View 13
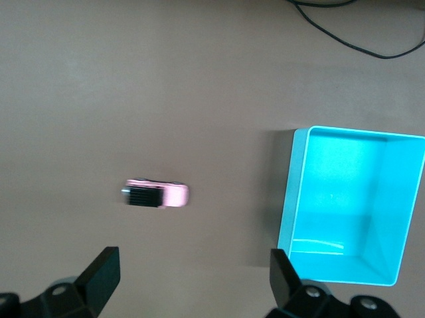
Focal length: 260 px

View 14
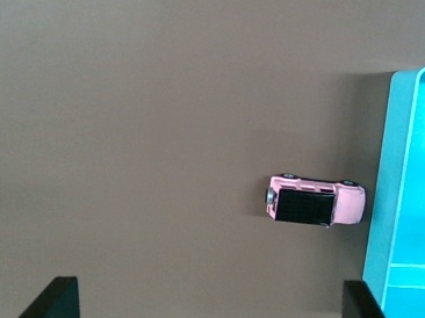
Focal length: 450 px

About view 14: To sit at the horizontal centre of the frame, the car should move left.
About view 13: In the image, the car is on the left.
